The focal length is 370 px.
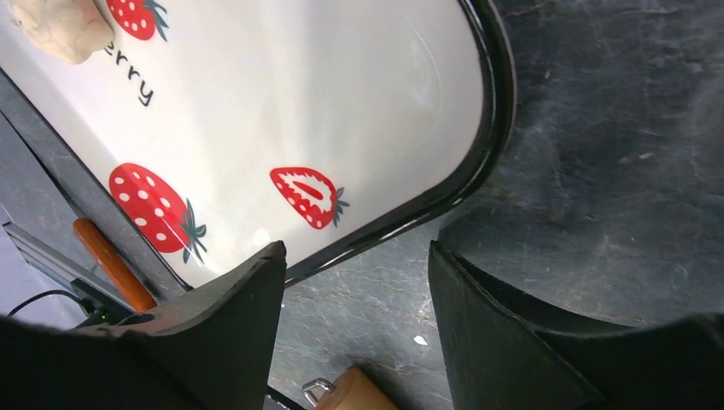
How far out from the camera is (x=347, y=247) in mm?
160

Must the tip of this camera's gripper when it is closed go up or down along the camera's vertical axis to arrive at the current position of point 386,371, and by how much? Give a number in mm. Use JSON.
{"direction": "down", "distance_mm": 80}

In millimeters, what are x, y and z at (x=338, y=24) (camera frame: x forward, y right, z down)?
(122, -7, -60)

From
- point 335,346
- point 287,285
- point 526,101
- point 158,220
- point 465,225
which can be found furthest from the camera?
point 158,220

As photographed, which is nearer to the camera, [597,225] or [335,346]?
[597,225]

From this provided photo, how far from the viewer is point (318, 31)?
127mm

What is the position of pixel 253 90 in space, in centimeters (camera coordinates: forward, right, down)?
(15.6, -4.5, -4.9)

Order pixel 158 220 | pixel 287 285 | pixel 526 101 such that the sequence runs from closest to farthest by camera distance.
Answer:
pixel 526 101
pixel 287 285
pixel 158 220

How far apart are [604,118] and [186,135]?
188 mm

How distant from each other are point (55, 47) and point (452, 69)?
0.190 m

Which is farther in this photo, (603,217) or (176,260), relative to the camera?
(176,260)

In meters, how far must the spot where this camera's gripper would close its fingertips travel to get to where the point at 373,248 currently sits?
0.022

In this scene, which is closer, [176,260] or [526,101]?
[526,101]

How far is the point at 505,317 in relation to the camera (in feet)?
0.241

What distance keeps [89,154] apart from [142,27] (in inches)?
5.11

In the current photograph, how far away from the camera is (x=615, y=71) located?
0.304 ft

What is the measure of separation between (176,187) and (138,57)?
0.078 m

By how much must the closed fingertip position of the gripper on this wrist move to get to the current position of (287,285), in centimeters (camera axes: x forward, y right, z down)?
(6.2, -4.1, 2.8)

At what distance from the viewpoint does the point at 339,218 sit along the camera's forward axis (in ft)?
0.539

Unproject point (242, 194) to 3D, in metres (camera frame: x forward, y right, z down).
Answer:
(0.197, -0.063, -0.007)

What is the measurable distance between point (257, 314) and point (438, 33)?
0.097 metres

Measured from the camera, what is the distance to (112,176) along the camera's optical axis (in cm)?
25.6

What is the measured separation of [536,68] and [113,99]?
9.07 inches

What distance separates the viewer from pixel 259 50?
144 millimetres

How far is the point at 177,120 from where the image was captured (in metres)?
0.195

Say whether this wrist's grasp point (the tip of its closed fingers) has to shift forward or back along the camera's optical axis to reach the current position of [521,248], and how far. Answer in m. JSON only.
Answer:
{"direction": "back", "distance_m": 0.018}

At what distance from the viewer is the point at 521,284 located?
13.9cm
